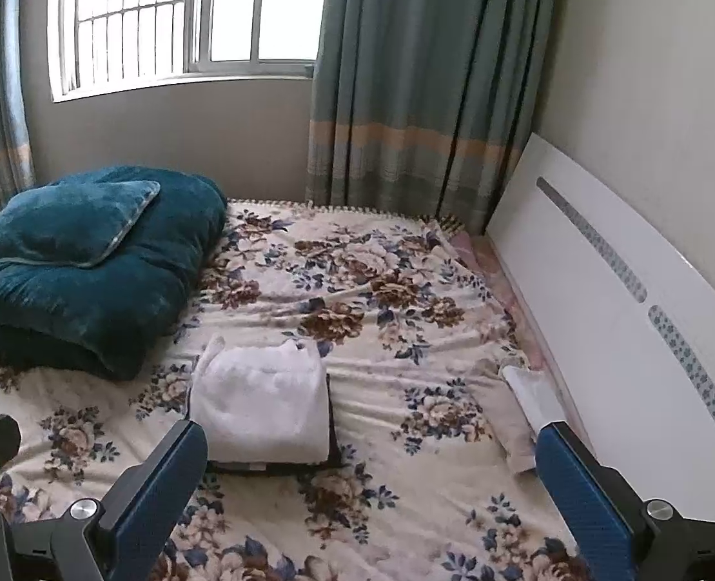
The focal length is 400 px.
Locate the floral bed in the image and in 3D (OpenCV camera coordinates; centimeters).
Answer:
[374, 517], at (3.0, 46.2, 71.2)

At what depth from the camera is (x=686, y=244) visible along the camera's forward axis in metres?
0.722

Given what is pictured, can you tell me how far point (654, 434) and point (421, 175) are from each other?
1380 millimetres

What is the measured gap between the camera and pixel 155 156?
1.737 meters

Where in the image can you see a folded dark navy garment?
[334,439]

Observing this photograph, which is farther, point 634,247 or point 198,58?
point 198,58

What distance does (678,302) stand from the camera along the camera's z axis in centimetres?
71.4

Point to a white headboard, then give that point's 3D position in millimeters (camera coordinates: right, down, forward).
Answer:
(664, 336), at (737, 99, 738)

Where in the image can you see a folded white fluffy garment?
(263, 400)

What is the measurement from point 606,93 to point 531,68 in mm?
438

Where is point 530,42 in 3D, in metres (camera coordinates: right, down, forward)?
(0.703, -1.054, 1.306)

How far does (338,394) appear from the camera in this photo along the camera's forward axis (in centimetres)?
94.8

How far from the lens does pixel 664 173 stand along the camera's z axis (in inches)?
31.43

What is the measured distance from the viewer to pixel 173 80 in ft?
5.145

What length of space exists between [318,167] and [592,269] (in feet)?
3.867

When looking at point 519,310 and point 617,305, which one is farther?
point 519,310

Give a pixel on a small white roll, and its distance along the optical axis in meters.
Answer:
[527, 387], 0.937 meters

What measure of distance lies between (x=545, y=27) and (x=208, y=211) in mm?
1525

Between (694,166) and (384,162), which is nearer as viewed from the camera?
(694,166)

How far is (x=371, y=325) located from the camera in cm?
114.8

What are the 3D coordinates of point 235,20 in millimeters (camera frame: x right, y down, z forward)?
(-594, -1288, 1495)

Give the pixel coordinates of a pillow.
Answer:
[62,224]

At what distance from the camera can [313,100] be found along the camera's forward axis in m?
1.512
